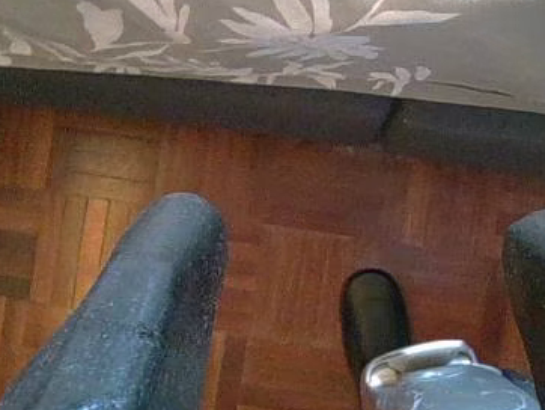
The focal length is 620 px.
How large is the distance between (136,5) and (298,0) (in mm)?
84

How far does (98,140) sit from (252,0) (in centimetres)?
47.1

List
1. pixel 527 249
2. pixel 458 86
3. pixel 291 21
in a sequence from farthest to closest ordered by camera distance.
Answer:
pixel 458 86 → pixel 291 21 → pixel 527 249

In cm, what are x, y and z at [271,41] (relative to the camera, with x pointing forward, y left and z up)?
(31.9, 0.0, 8.6)

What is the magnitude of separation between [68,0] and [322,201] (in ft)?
1.388

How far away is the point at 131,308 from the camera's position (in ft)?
0.222

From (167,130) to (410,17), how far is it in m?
0.472

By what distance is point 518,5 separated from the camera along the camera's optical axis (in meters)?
0.259

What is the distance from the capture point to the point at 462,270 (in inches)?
26.48

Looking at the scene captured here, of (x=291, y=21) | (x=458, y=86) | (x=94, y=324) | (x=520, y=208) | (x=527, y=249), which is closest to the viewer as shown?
(x=94, y=324)

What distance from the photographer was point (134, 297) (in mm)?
69

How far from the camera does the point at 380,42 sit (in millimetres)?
306

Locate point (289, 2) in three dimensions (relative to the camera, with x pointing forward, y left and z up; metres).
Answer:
(0.291, -0.008, 0.097)

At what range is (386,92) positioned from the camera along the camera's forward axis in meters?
0.395

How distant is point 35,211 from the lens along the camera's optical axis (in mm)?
730

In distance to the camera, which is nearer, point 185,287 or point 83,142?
point 185,287

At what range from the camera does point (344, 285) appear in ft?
2.264

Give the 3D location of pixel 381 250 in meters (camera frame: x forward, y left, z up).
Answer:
(0.685, -0.124, -0.053)

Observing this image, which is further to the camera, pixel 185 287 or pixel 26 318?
pixel 26 318

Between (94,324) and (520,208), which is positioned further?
(520,208)

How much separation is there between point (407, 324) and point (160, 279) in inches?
24.31

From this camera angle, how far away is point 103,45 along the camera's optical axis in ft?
1.181

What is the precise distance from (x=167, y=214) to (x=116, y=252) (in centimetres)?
1.3
